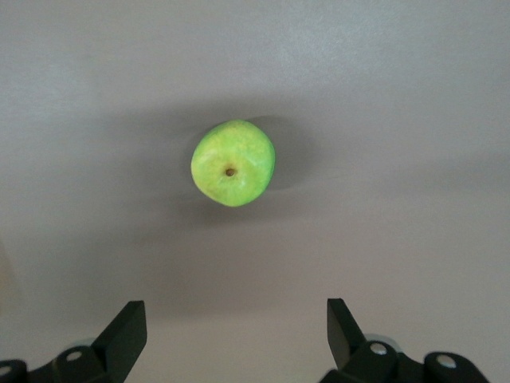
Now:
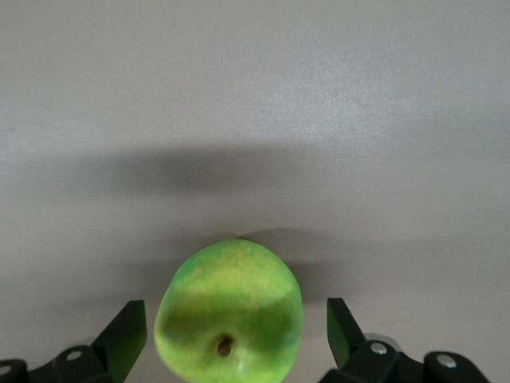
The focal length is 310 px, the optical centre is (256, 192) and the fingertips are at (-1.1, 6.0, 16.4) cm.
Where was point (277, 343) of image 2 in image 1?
[260, 171]
